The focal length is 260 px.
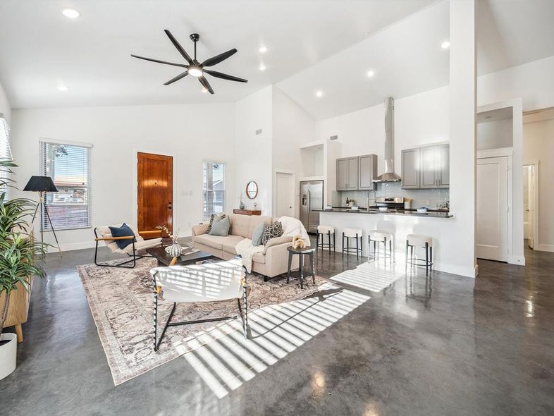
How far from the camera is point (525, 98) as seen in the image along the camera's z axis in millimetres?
5281

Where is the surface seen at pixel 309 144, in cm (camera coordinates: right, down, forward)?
(106, -206, 838)

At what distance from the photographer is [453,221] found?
424cm

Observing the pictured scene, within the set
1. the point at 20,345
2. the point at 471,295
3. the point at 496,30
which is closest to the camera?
the point at 20,345

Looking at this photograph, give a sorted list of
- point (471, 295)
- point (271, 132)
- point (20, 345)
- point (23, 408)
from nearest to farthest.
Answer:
point (23, 408) → point (20, 345) → point (471, 295) → point (271, 132)

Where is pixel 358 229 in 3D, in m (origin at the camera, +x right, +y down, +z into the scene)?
(1.69, 0.45, 5.36)

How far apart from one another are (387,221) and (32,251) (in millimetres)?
5174

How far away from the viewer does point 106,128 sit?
248 inches

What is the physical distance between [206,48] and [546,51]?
642 cm

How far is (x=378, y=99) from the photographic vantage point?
7.36m

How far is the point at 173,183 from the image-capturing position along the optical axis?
7447mm

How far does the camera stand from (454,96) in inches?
165

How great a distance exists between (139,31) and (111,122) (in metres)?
3.38

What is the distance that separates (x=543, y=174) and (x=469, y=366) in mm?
6562

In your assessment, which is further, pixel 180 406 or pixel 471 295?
pixel 471 295

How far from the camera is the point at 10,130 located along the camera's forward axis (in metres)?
5.17

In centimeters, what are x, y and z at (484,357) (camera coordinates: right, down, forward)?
(163, 117, 203)

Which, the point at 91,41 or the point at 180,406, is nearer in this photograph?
the point at 180,406

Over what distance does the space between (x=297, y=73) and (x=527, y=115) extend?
5478mm

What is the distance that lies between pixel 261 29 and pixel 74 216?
5.70 metres

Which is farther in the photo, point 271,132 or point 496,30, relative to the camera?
point 271,132

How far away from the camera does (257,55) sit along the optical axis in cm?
572

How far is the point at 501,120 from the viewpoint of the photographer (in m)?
5.74
